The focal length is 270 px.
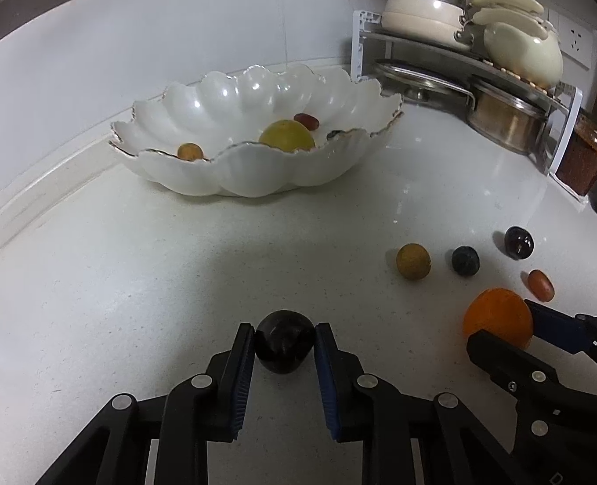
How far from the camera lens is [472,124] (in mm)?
381

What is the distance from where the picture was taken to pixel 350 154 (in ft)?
0.577

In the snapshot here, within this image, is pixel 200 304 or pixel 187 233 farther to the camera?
pixel 187 233

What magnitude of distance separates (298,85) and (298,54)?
145 millimetres

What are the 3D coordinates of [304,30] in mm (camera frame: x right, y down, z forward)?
(17, -383, 378)

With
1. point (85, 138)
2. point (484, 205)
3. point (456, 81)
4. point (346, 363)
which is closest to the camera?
point (346, 363)

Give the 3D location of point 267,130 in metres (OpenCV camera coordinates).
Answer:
(-0.024, -0.091, 0.205)

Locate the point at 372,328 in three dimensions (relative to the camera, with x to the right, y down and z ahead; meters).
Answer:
(0.042, 0.048, 0.143)

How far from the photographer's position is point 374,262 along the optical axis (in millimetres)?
176

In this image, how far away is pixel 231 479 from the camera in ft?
0.283

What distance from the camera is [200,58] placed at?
0.301m

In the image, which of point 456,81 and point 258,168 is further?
point 456,81

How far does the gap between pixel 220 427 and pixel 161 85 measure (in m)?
0.387

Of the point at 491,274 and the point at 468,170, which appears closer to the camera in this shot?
the point at 491,274

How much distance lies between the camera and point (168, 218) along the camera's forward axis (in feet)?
0.683

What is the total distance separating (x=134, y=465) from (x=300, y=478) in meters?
0.081

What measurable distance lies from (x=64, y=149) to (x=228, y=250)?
0.280 meters

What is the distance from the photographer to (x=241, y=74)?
33.0 cm

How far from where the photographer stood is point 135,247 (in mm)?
186

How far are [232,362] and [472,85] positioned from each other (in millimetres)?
514

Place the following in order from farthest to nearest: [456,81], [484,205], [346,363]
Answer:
[456,81] > [484,205] > [346,363]

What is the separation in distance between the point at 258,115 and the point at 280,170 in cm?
21.4

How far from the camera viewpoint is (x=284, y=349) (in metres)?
0.111
